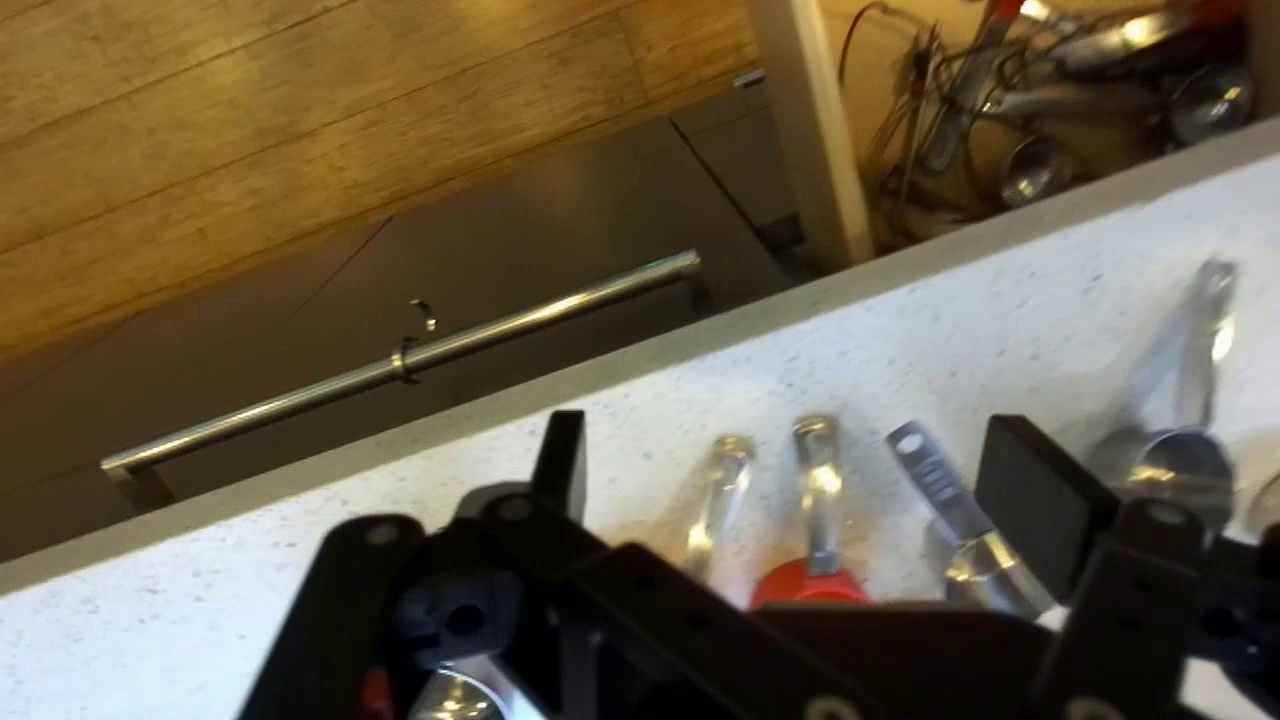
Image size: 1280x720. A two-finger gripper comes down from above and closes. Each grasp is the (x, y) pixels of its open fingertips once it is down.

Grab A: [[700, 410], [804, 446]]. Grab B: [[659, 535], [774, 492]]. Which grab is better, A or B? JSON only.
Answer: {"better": "B", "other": "misses"}

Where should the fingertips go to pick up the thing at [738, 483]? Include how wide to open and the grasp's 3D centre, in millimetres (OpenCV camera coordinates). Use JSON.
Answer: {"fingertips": [[680, 490], [749, 517]], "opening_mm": 37, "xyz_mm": [33, 64, 335]}

